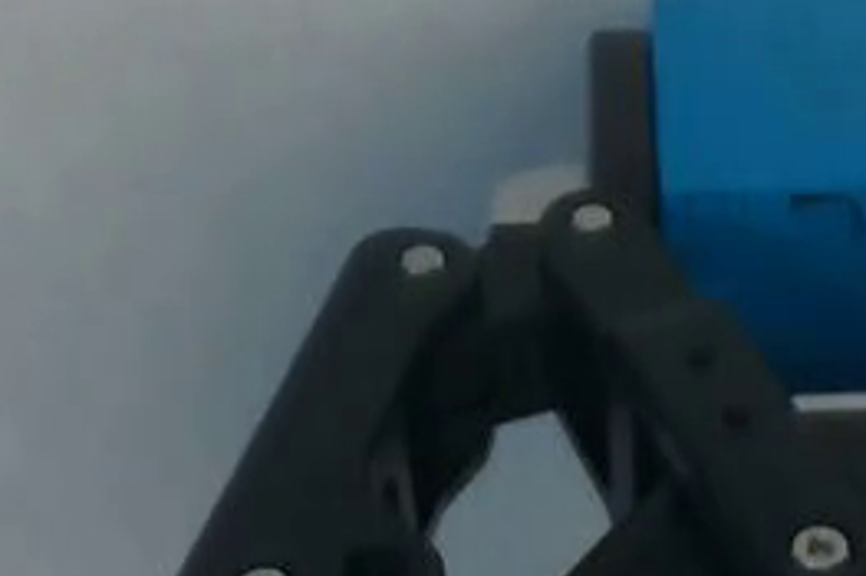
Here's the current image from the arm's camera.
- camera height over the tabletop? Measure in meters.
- Approx. 0.27 m
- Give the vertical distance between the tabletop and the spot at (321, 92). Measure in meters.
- Approx. 0.00 m
